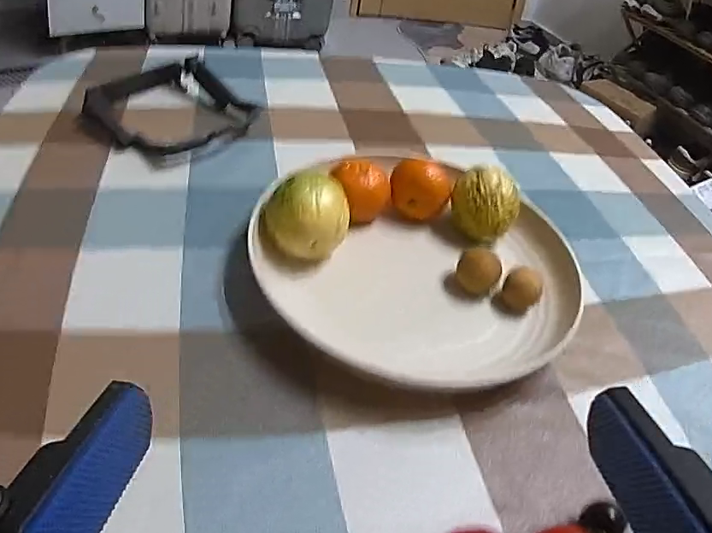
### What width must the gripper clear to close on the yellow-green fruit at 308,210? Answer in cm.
5

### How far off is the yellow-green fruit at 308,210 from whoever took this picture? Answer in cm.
28

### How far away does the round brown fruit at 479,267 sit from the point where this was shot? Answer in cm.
29

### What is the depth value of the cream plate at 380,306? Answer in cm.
29

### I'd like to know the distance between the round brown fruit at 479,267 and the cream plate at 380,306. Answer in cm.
6

